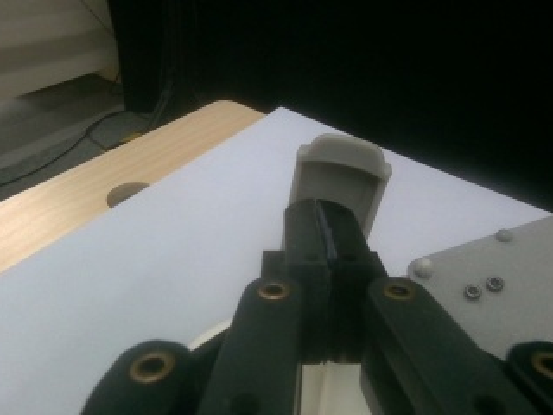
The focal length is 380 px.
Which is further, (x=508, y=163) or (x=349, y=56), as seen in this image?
(x=349, y=56)

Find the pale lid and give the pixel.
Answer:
(341, 172)

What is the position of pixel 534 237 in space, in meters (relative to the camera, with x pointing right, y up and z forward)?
(0.081, -0.009, 0.117)

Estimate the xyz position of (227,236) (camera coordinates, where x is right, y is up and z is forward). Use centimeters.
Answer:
(-4.4, -2.5, 33.3)

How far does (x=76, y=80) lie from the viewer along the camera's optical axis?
194.9 cm

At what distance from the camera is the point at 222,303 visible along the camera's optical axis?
280mm

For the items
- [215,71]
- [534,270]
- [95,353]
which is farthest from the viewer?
[215,71]

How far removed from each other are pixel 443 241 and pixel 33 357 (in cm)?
34.3

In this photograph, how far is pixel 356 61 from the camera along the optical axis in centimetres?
77.0

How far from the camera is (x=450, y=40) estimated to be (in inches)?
24.89

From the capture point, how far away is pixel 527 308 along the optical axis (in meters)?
0.102

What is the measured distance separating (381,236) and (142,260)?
0.704 feet

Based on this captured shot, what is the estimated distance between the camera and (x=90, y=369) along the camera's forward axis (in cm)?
23.2

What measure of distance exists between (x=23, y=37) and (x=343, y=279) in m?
1.607

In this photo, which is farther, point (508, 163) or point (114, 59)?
point (114, 59)

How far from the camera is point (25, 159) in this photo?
56.65 inches

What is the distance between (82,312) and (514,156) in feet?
2.271

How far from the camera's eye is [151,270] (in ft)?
0.968
